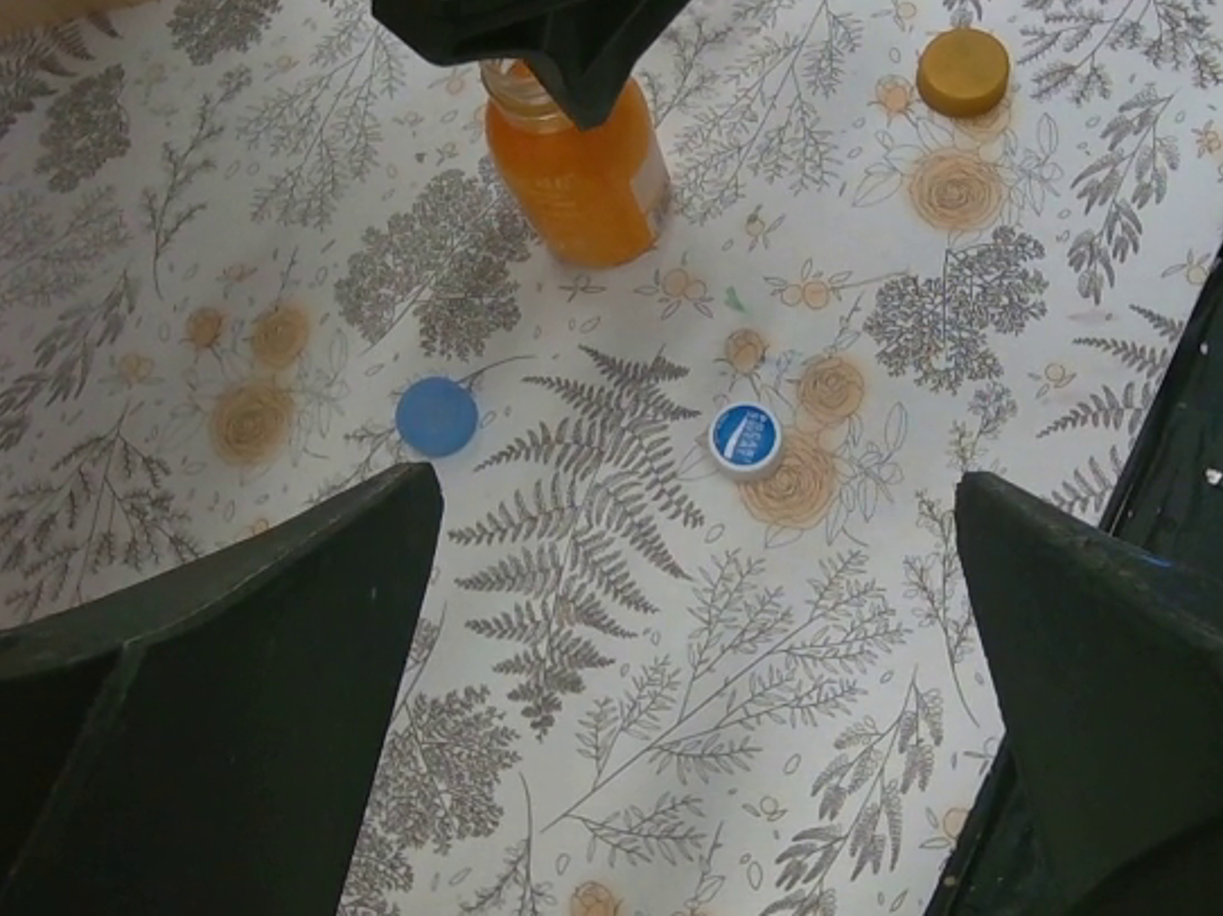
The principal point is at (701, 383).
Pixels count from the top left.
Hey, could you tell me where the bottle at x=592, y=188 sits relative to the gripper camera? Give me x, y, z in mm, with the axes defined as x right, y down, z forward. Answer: (-41, -73, 334)
